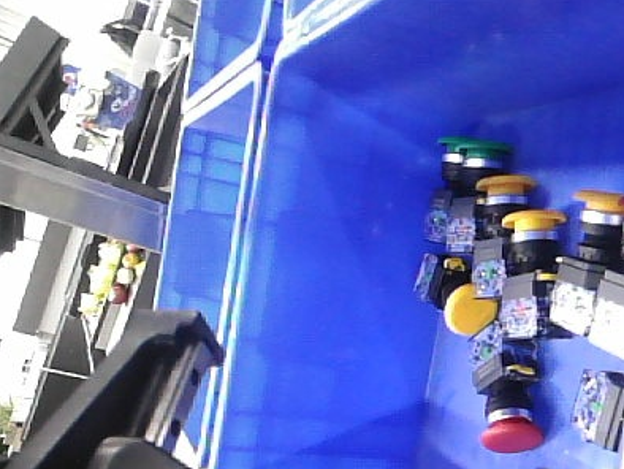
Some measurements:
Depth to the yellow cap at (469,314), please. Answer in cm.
about 52 cm
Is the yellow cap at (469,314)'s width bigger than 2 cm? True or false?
true
